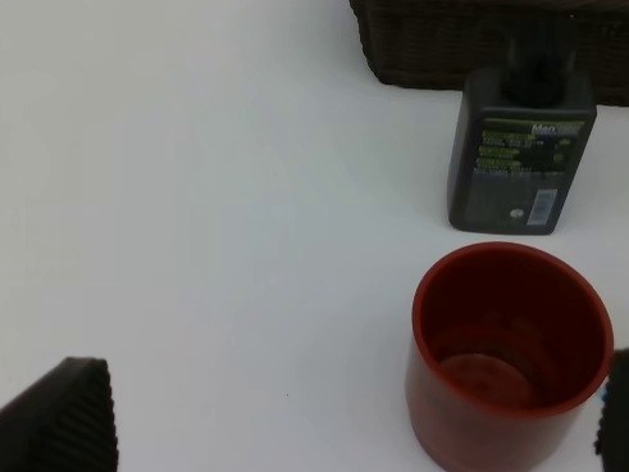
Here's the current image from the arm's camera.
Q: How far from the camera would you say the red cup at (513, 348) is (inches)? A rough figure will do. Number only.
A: 16
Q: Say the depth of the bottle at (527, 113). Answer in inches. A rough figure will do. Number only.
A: 16
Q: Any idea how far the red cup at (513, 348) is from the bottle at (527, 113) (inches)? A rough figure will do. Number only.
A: 5
